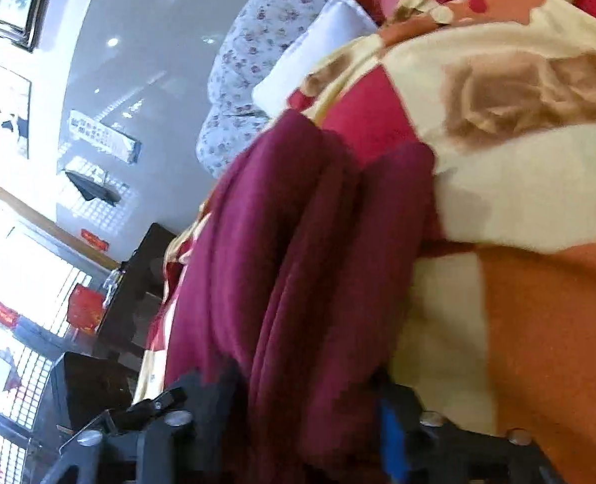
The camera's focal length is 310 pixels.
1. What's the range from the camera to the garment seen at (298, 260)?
Approx. 10.3 centimeters.
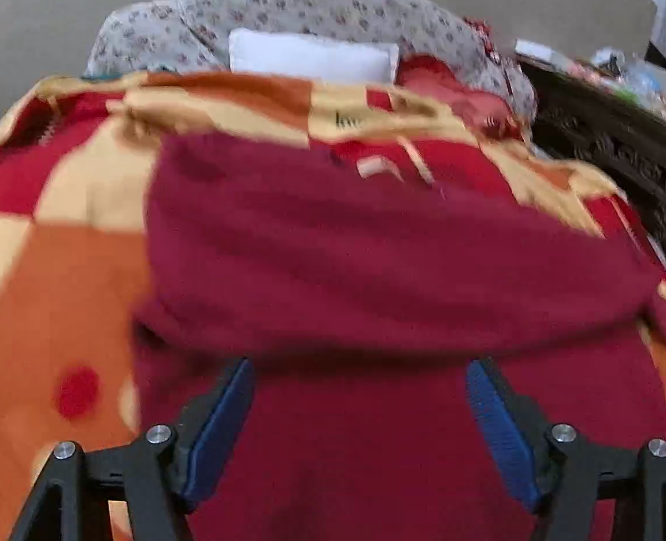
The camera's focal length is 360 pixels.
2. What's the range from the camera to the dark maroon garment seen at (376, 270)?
Approx. 21.7 centimeters.
